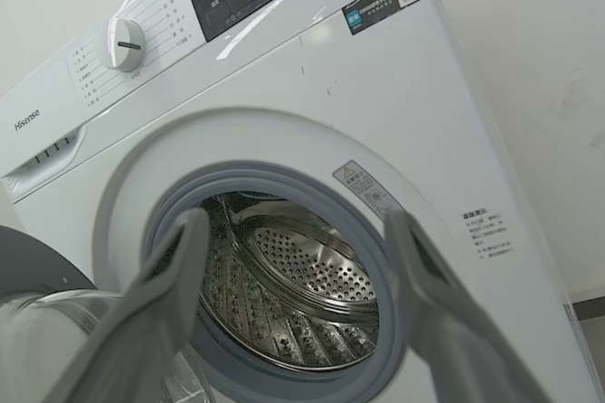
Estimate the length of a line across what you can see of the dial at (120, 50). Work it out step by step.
True size ≈ 5.3 cm
Endpoints: (114, 69), (131, 20)
Apparent size = √((131 − 114)² + (69 − 20)²) = 52 px
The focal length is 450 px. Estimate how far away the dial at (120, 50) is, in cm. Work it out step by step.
Distance from the camera = focal length × true size / apparent size = 450 × 5.3 / 52 = 45.9 cm
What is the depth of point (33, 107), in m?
0.57
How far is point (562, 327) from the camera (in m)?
0.39
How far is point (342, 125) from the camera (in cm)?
40.4
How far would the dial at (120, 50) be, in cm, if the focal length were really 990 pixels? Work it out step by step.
Distance from the camera = focal length × true size / apparent size = 990 × 5.3 / 52 = 100.9 cm
